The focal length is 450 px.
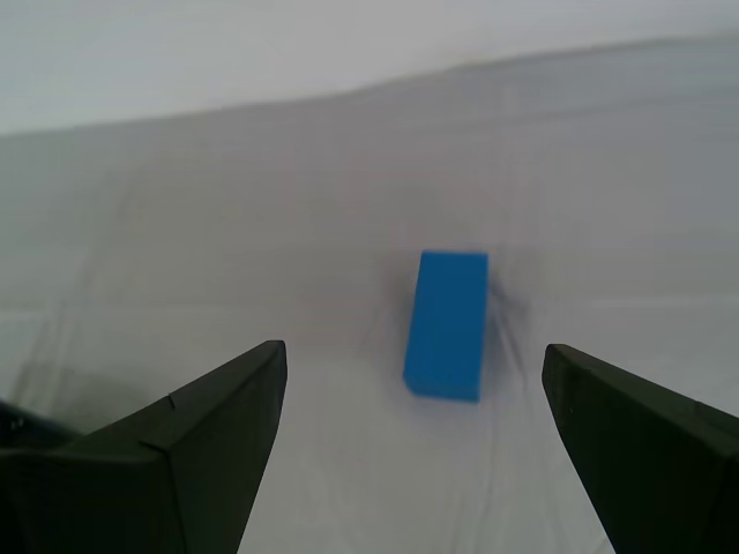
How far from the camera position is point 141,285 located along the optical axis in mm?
364

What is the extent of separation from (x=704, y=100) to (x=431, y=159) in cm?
20.3

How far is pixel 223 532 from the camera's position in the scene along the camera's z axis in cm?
7.4

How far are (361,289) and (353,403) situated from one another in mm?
80

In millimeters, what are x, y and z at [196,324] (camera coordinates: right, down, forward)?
(-134, 34, 333)

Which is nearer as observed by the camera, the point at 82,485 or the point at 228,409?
the point at 82,485

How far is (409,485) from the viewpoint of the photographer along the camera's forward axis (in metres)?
0.248

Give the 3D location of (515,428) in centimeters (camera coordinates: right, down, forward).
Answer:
(7.8, 8.4, 25.0)

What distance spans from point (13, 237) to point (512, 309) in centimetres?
46.6

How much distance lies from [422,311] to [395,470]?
0.302 feet

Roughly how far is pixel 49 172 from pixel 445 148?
1.352 ft

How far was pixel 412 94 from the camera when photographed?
395mm

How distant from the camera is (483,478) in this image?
0.242m

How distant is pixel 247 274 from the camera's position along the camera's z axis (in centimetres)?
34.5

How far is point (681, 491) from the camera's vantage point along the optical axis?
64 mm

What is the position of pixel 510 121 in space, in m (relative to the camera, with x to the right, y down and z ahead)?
(0.107, -0.126, 0.355)

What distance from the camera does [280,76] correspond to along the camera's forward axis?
40.4cm

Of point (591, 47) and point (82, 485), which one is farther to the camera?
point (591, 47)

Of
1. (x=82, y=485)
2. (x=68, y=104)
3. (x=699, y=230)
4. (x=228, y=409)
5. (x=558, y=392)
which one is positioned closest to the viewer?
(x=82, y=485)

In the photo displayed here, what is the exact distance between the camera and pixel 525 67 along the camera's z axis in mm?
372

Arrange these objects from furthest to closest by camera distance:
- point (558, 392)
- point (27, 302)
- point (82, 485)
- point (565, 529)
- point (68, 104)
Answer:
point (68, 104) > point (27, 302) > point (565, 529) > point (558, 392) > point (82, 485)

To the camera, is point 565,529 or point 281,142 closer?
point 565,529

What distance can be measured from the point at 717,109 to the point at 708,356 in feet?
0.624
